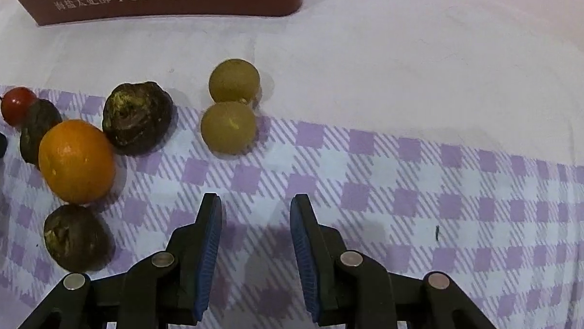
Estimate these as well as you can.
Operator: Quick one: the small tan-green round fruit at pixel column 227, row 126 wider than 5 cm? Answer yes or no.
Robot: No
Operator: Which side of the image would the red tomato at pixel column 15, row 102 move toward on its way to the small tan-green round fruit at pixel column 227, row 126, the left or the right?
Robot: right
